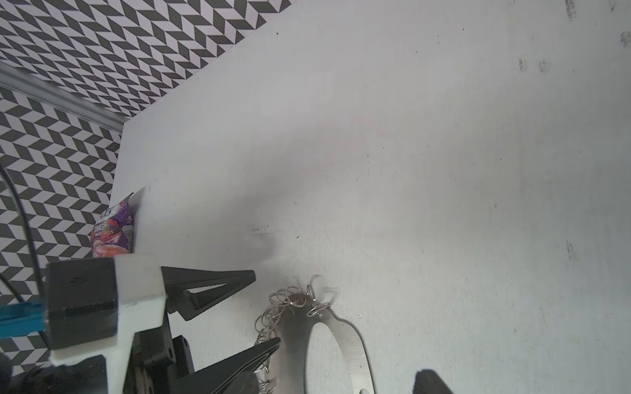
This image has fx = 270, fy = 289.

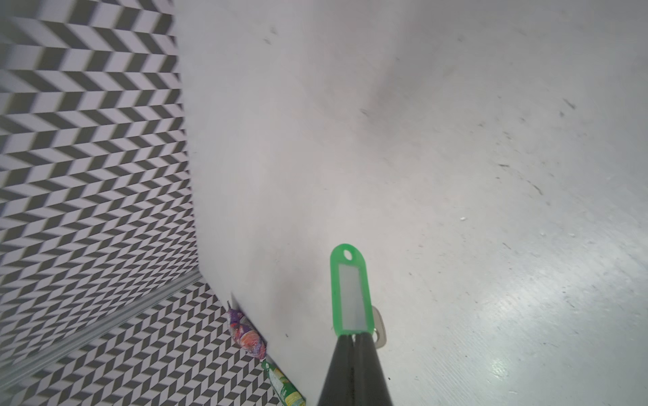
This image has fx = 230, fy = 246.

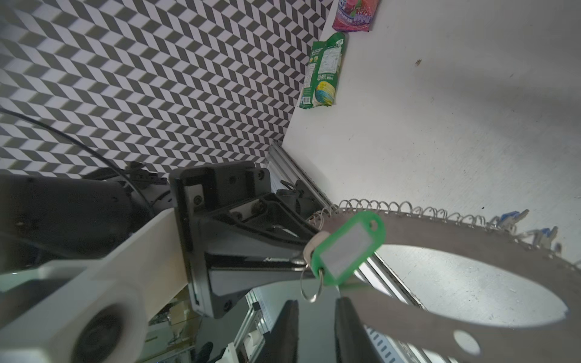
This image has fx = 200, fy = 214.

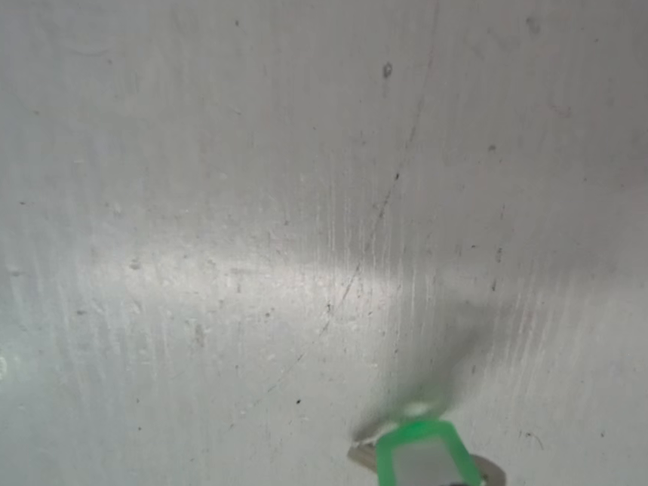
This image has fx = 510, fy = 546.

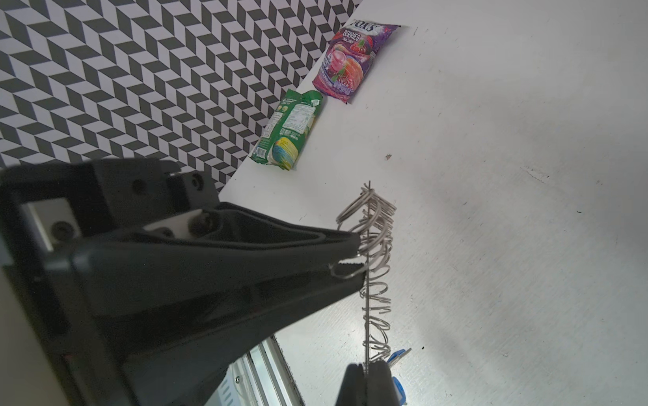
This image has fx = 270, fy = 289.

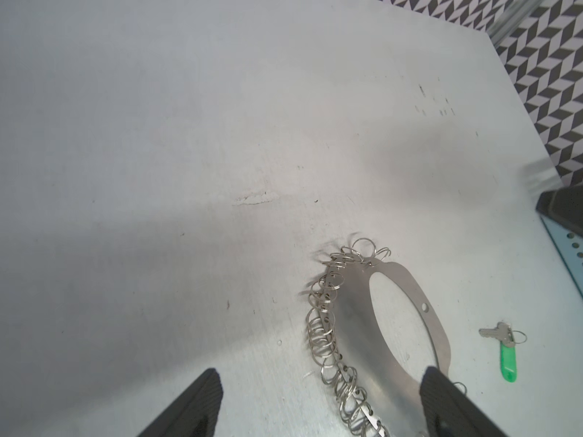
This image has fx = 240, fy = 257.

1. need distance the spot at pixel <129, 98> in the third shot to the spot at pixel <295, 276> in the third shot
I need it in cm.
About 55.0 cm
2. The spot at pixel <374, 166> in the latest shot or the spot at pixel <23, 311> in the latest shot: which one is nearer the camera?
The spot at pixel <23, 311> in the latest shot
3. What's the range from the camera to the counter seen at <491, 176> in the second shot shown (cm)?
About 14.2 cm
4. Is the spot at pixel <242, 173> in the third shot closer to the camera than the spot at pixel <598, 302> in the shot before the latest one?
Yes
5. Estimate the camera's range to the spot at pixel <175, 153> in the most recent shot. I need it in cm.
About 20.8 cm
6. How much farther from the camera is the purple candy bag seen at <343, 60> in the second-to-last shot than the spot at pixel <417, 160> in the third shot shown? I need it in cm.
14.1 cm
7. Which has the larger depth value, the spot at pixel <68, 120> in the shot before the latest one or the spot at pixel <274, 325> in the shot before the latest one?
The spot at pixel <68, 120> in the shot before the latest one
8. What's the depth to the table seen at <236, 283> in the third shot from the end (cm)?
About 13.2 cm
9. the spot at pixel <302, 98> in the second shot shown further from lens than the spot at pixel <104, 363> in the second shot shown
No
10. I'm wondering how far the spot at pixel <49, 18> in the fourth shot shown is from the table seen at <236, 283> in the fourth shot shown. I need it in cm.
About 6.5 cm
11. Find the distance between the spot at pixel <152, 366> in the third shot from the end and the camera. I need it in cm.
About 14.3 cm
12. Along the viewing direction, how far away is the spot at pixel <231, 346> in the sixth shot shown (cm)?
About 17.1 cm
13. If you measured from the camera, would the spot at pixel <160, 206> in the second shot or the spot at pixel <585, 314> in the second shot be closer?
The spot at pixel <585, 314> in the second shot
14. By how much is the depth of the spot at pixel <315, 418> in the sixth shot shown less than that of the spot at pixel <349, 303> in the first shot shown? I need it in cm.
5.5 cm
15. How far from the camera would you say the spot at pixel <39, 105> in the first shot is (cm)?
About 58.8 cm
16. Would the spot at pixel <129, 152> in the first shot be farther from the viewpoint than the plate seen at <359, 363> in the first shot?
Yes
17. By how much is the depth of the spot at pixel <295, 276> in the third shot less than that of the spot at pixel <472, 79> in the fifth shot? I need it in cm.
24.8 cm
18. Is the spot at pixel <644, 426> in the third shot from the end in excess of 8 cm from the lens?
Yes
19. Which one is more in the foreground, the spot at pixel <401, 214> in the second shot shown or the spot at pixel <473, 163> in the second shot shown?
The spot at pixel <473, 163> in the second shot shown
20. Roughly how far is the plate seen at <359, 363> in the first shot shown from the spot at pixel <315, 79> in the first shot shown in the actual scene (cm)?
About 27.5 cm
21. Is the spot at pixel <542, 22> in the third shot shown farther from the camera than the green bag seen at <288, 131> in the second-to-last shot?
No
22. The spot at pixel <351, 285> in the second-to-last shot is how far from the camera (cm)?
About 11.1 cm
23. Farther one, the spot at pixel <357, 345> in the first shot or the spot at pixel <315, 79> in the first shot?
The spot at pixel <315, 79> in the first shot
